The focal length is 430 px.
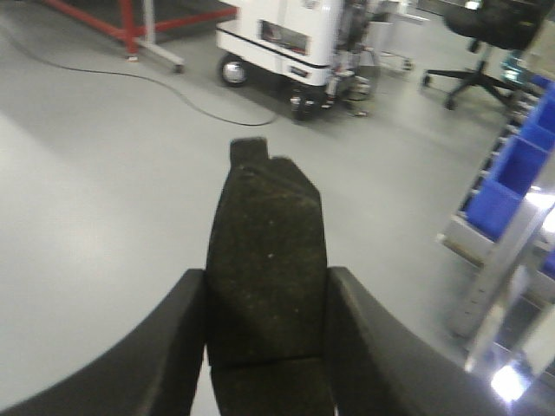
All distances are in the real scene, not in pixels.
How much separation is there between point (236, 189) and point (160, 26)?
2.959m

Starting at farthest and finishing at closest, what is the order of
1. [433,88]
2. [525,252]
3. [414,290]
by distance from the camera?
[433,88], [414,290], [525,252]

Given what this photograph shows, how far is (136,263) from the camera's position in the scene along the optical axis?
139.9 centimetres

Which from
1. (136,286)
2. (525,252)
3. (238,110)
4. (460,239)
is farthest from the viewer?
(238,110)

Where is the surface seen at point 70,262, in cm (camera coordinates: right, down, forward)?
(-62.4, 23.0, 137.0)

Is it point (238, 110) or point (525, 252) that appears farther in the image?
point (238, 110)

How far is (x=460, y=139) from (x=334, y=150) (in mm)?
798

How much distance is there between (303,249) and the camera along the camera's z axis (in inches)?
4.36

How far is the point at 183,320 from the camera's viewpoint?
0.089m

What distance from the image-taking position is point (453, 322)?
52.63 inches

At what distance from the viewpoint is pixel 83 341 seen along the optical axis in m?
1.161

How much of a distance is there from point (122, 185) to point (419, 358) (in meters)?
1.741

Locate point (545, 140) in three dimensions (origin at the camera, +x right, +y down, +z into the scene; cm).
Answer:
(96.4, -17.1, 148.5)

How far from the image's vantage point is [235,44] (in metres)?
2.377

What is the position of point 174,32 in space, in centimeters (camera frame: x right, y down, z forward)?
(-68.3, -117.3, 318.5)

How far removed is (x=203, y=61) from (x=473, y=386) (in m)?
2.935

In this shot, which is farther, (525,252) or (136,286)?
(136,286)

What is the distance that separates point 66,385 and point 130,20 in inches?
108.77

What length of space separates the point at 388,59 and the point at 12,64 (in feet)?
8.396

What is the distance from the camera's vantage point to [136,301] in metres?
1.283

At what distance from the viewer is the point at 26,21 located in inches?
116.85

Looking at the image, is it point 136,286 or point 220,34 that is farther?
point 220,34

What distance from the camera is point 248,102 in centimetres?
243.9
